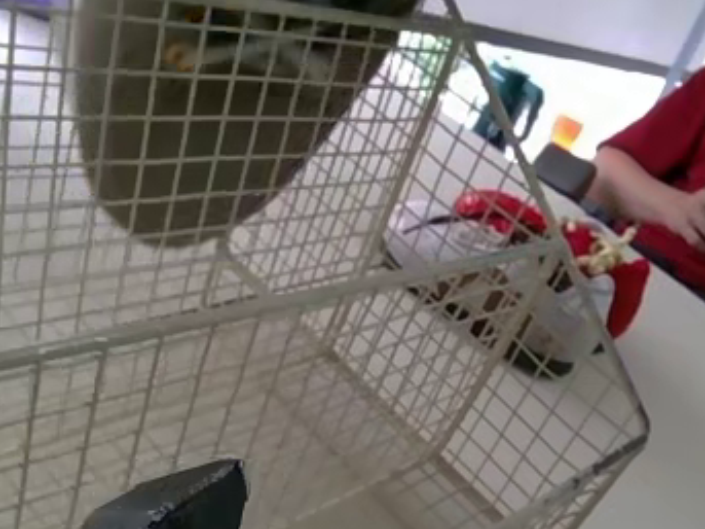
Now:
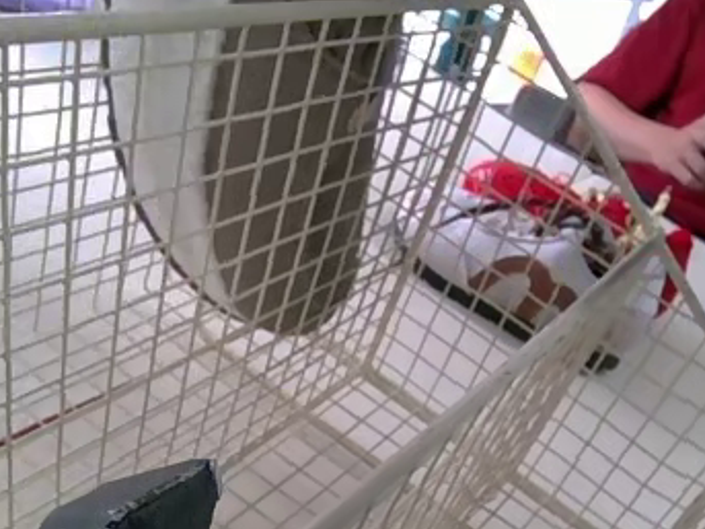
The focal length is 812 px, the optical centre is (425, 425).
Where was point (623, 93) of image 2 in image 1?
[644, 159]
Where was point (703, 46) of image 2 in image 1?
out of view
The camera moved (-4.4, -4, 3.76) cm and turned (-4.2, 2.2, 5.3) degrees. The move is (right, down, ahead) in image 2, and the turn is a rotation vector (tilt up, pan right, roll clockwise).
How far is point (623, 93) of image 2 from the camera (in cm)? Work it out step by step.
Match in image 1: (644, 159)
Lens distortion: small
Corrected for the turn = (644, 159) rotated by (4.2, -2.2, -5.3) degrees = (588, 76)
Disparity in x = 588 − 623 = -35 px
Pixels from centre = 588 − 425 = 163 px
Depth = (focal length × move right − pixels from centre × move ahead) ÷ disparity = (812 × (-4.4) − 163 × 3.76) ÷ (-35) = (-3572.8 − 612.88) ÷ (-35) = -4185.68 ÷ (-35) = 119.6 cm
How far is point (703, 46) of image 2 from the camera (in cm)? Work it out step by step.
Match in image 1: out of view, so can't triangulate
Depth by eye ≈ 115.3 cm
